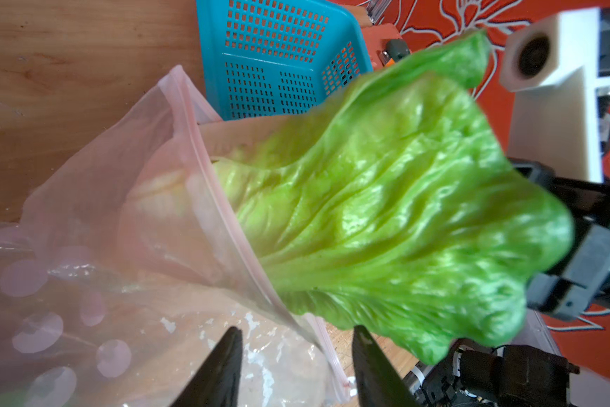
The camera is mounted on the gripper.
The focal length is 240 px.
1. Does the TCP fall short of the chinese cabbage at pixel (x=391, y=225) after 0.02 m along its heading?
no
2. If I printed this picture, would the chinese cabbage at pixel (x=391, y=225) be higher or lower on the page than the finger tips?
In the picture, the chinese cabbage at pixel (x=391, y=225) appears higher than the finger tips.
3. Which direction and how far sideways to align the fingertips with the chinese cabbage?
It's 0.034 m right.
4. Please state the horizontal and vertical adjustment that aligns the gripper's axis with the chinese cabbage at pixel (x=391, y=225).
You'd move 0.034 m right and 0.044 m up.
